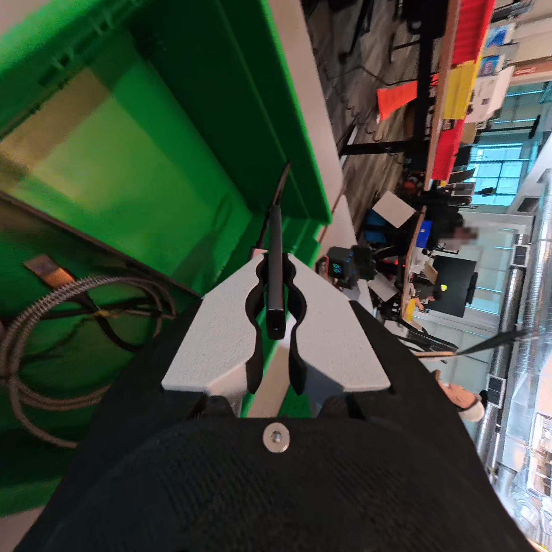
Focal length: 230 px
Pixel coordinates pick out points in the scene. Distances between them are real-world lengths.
the spot at x=146, y=155 to the spot at x=209, y=79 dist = 73 millimeters
the spot at x=209, y=79 camera distance = 165 millimeters
which farther the spot at x=204, y=297 vs the spot at x=413, y=3 = the spot at x=413, y=3
lens-to-spot at x=287, y=191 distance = 239 millimeters
